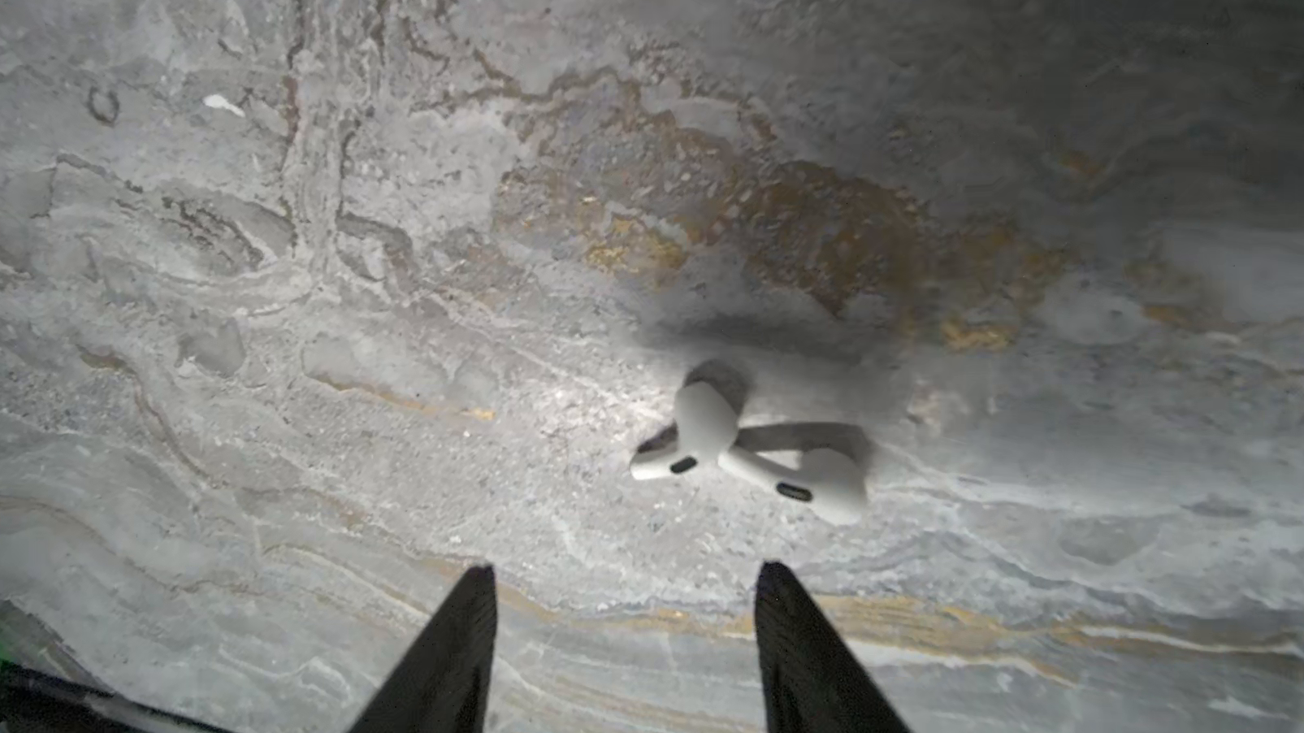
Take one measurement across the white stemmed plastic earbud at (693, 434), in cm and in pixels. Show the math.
Physical size ≈ 2.4 cm
Edge pixels: (665, 476), (720, 395)
Apparent size = √((720 − 665)² + (476 − 395)²) = 98 px
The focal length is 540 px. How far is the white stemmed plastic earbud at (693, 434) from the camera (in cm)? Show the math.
Distance from the camera = focal length × physical size ÷ apparent size = 540 × 2.4 ÷ 98 = 13.2 cm
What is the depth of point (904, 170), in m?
0.11
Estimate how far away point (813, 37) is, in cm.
10.7
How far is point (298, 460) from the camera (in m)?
0.18
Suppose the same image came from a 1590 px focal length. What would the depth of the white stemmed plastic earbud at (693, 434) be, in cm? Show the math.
Distance from the camera = focal length × physical size ÷ apparent size = 1590 × 2.4 ÷ 98 = 38.9 cm
